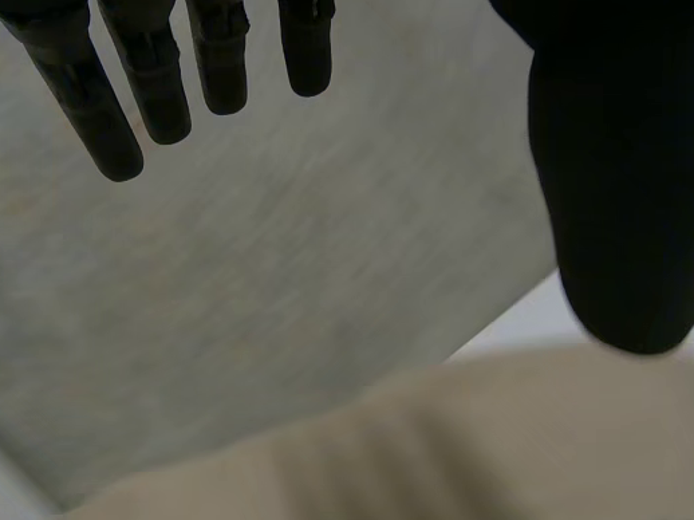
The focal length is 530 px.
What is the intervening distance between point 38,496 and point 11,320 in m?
0.184

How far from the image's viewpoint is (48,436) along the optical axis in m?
0.523

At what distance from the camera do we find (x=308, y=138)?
22.17 inches

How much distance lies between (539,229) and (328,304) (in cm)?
26.0

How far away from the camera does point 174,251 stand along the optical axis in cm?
54.1

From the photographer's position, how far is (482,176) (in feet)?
1.982

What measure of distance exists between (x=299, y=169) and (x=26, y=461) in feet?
1.376

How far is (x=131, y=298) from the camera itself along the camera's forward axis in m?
0.534

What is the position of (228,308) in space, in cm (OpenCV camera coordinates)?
(-12.6, 5.2, 55.4)

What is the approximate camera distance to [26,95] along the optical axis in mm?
506

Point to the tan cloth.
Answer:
[428,507]

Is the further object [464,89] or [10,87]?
[464,89]

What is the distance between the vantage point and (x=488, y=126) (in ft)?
1.977

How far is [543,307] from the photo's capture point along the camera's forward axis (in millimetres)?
560

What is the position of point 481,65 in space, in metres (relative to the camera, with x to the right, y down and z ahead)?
(0.148, -0.215, 0.597)

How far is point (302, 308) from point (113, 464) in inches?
10.27

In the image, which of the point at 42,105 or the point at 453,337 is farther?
the point at 453,337
